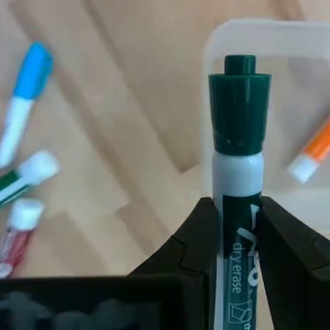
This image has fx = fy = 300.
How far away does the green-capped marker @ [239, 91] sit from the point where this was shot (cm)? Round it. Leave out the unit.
8
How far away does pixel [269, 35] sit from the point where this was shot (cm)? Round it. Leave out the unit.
21
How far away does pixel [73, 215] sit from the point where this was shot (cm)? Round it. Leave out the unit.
24
